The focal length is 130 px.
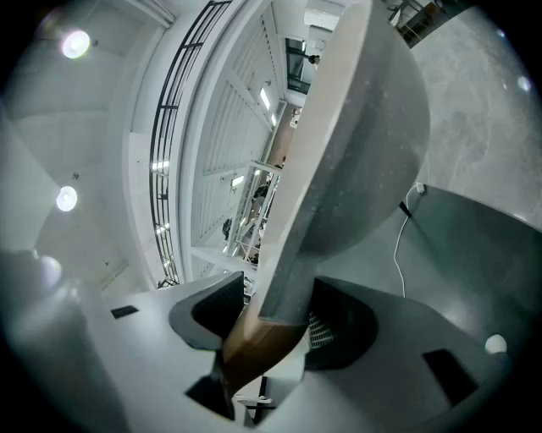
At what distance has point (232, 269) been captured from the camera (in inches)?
87.11

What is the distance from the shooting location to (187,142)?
1.433 meters

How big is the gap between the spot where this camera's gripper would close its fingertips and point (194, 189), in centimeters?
208.3

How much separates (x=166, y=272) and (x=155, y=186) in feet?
9.672

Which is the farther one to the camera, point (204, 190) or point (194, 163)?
point (204, 190)

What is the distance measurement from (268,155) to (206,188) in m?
3.215

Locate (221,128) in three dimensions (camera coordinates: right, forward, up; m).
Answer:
(-0.965, 2.103, 1.617)

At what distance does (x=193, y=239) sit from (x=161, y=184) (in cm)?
121.8

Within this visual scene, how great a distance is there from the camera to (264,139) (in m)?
4.604

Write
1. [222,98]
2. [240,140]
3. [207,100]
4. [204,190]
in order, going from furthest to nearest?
[240,140] → [204,190] → [222,98] → [207,100]

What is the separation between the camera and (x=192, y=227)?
2094 mm

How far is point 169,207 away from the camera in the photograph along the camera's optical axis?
1777 mm

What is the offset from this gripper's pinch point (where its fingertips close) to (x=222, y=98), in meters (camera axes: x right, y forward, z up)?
(-0.831, 1.552, 1.982)

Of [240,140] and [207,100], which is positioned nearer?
[207,100]

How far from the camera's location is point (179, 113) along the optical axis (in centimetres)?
118.4

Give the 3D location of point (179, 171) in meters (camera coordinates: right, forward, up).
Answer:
(-1.344, 1.575, 0.598)

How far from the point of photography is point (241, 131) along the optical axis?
292.3 cm

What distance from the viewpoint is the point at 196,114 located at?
1.278 metres

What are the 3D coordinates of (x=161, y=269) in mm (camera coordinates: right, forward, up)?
(-3453, 3073, -1782)

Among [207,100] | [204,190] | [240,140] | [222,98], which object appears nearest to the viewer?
[207,100]

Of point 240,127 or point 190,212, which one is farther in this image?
point 240,127

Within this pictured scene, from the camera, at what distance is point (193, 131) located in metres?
1.374

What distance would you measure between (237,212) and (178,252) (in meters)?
1.593

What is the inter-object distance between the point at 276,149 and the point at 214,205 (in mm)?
3257

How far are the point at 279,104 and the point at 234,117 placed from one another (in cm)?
287.9
